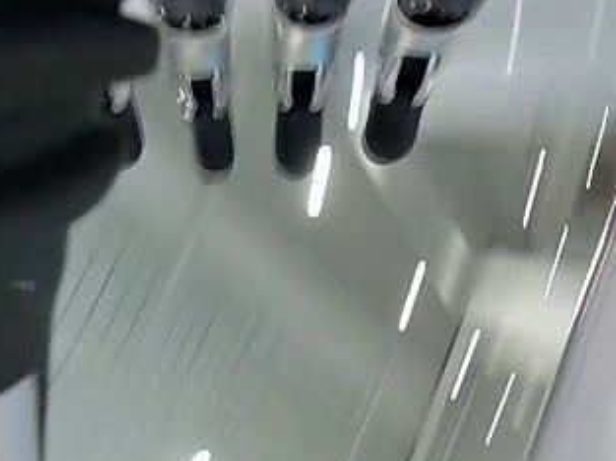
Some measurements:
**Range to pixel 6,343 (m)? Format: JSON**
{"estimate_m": 0.068}

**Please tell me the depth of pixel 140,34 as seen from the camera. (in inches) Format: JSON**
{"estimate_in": 2.7}

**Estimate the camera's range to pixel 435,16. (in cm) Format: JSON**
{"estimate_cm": 13.8}

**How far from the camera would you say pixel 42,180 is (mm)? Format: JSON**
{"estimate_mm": 64}

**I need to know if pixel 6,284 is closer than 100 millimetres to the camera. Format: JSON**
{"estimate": true}

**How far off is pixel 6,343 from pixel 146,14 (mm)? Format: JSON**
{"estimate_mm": 62}

